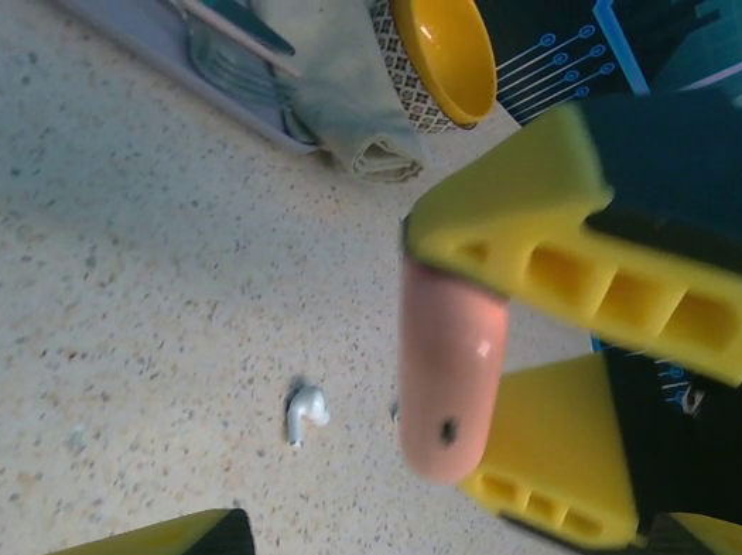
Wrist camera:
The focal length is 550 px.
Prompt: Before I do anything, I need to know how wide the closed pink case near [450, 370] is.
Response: 2.0 centimetres

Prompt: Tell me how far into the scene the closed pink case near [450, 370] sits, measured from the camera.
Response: 10.4 centimetres

